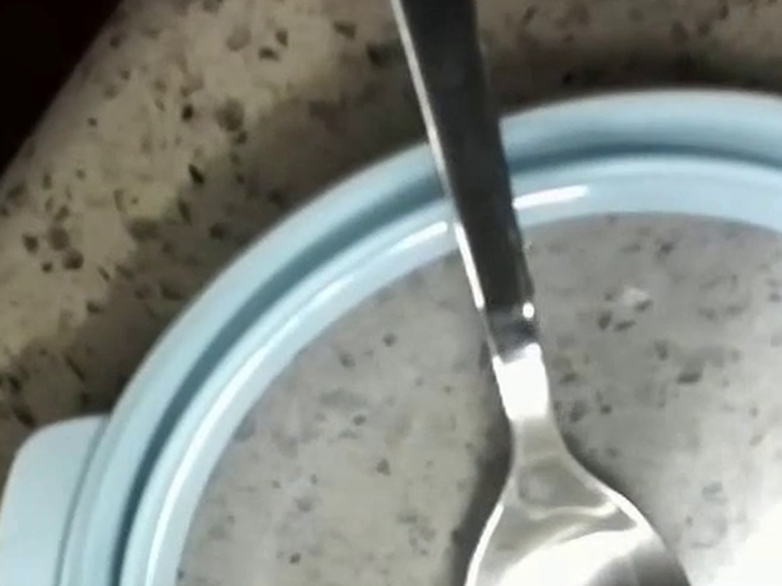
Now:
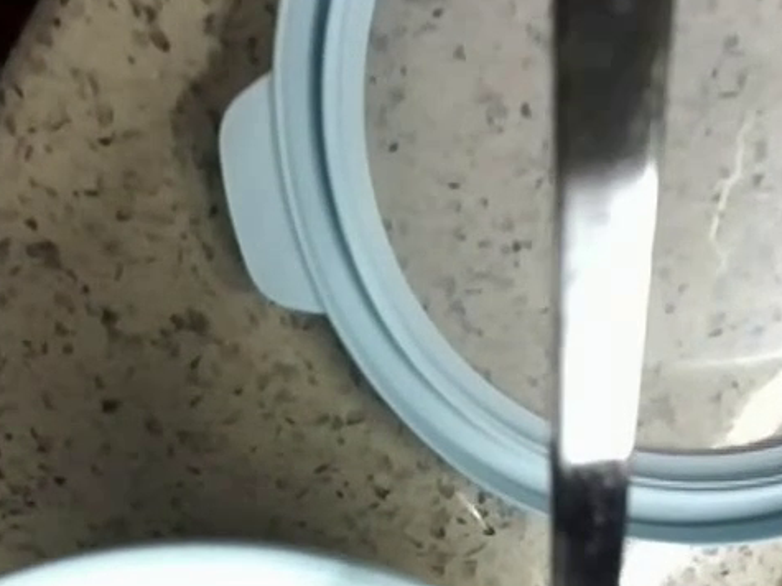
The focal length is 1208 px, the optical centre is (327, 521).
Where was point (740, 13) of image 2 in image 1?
[725, 457]
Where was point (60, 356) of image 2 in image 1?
out of view
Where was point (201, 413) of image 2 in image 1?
out of view
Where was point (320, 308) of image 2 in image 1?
out of view
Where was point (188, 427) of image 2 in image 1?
out of view
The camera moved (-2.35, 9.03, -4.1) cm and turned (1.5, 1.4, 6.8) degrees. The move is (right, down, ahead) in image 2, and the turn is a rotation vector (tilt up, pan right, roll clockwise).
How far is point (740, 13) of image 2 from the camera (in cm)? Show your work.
Match in image 1: (725, 457)
Lens distortion: small
Without the rotation = (725, 457) rotated by (-1.5, -1.4, -6.8) degrees = (684, 444)
Shift in y = 444 − 13 = 431 px
Pixels from centre = 444 − 521 = -77 px
Depth = (focal length × move down − pixels from centre × move ahead) / shift = (1208 × 9.03 − (-77) × (-4.1)) / 431 = (10908.24 − 315.7) / 431 = 10592.54 / 431 = 24.6 cm
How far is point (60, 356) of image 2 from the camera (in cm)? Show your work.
Match in image 1: out of view, so can't triangulate
Depth ≈ 26.1 cm
